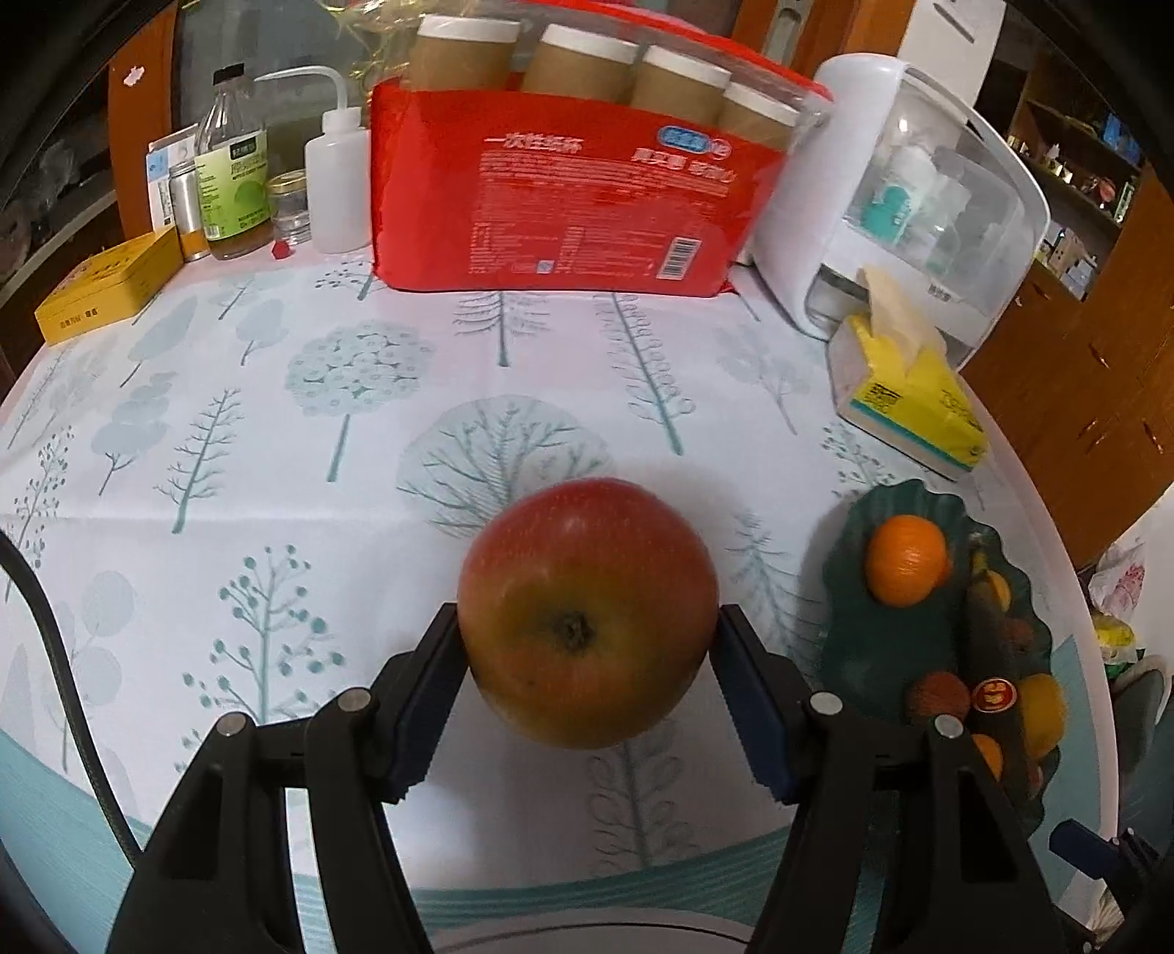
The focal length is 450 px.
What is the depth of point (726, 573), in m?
0.19
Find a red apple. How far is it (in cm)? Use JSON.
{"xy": [588, 591], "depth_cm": 9.0}
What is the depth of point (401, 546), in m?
0.17
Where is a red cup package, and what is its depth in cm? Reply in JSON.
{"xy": [556, 144], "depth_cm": 19.5}
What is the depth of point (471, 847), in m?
0.11
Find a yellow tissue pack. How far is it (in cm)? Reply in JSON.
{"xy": [894, 385], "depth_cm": 24.8}
